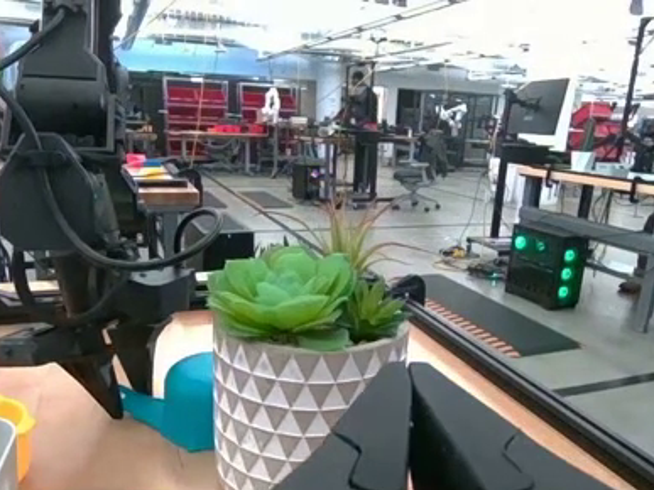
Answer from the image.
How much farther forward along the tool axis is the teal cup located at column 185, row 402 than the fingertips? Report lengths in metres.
0.277m

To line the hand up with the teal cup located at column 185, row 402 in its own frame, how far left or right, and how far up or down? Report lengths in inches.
5.6in left, 6.7in down

